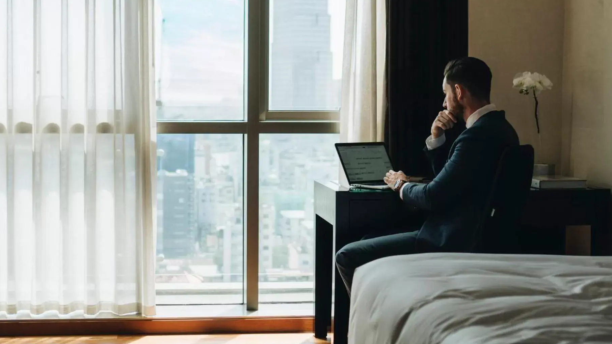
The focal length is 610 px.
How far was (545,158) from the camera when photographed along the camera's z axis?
321cm

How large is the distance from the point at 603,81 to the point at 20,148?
9.11 feet

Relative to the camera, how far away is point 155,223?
3075 mm

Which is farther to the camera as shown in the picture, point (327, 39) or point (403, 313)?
point (327, 39)

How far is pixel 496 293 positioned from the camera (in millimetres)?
1279

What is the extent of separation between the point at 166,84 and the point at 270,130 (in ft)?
1.94

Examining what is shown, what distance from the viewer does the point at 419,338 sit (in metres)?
1.16

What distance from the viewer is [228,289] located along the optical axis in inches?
130

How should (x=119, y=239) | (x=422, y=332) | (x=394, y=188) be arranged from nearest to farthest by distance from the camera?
(x=422, y=332), (x=394, y=188), (x=119, y=239)

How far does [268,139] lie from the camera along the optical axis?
10.6 feet

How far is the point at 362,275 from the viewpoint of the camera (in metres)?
1.68

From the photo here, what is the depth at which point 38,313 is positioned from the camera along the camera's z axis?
2.96 metres

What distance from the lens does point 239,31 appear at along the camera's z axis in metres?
3.19

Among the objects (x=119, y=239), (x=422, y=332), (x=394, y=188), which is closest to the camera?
(x=422, y=332)

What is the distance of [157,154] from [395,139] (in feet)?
4.01

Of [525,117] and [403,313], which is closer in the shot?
[403,313]

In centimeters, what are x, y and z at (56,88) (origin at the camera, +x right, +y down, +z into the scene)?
(-120, -40, 291)

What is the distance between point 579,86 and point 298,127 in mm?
1420

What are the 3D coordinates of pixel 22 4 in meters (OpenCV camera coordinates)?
(-1.34, -0.79, 2.86)

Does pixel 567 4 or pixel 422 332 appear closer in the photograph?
pixel 422 332

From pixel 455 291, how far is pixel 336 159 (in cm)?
200

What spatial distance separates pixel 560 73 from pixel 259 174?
165cm

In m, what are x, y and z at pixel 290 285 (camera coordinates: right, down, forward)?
(-0.09, 0.62, 3.33)
